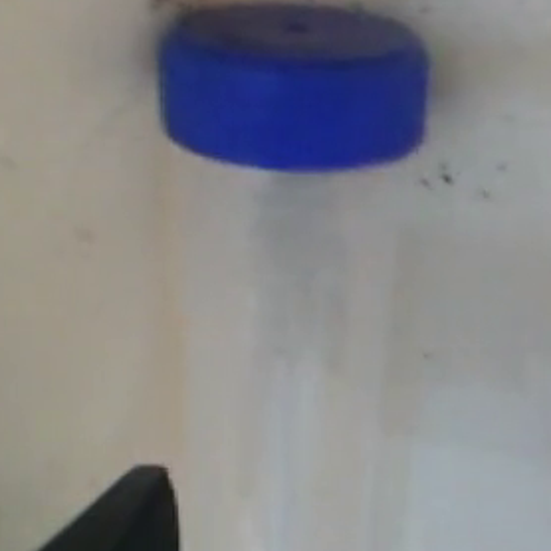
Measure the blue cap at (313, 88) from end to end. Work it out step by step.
True size ~ 3.2 cm
Opposite edges: (159, 79), (426, 95)
Size in the image = sqrt((426 - 159)**2 + (95 - 79)**2) = 267 px
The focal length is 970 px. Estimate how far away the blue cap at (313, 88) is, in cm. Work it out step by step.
Depth = focal length * true size / size in the image = 970 * 3.2 / 267 = 11.6 cm
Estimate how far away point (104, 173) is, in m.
0.127
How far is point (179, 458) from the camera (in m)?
0.155
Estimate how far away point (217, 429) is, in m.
0.157
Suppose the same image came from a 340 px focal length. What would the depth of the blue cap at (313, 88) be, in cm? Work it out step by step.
Depth = focal length * true size / size in the image = 340 * 3.2 / 267 = 4.1 cm
